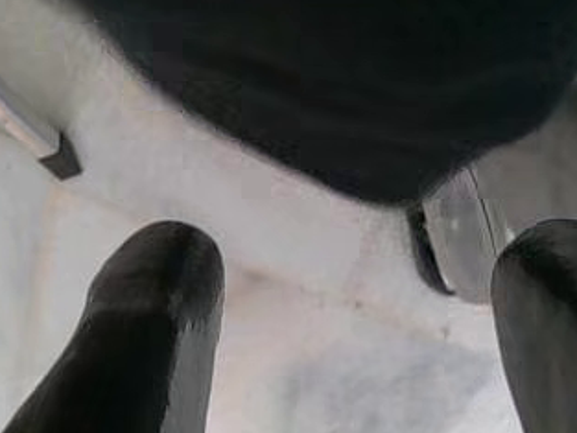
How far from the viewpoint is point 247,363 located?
0.627 m

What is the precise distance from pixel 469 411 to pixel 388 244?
0.161 meters

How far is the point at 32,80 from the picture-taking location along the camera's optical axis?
1.959ft

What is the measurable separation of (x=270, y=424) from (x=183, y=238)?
567 millimetres

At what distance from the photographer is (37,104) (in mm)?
601

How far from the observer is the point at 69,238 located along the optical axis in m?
0.620

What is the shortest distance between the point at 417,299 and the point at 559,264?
0.528 metres

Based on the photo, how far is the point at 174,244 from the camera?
9.5cm

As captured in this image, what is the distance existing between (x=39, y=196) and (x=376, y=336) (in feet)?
0.993

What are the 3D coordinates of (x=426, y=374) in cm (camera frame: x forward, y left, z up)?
(61.6, -11.7, -13.2)

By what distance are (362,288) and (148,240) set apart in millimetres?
519

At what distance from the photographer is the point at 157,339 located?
0.071 metres

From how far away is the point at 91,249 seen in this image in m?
0.621

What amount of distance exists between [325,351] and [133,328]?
55.9cm

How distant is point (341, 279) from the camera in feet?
1.989

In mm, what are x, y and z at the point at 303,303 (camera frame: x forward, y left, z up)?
(613, -14, -71)

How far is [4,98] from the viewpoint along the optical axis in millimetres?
537

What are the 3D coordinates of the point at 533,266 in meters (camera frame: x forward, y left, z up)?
(0.089, -0.030, -0.006)
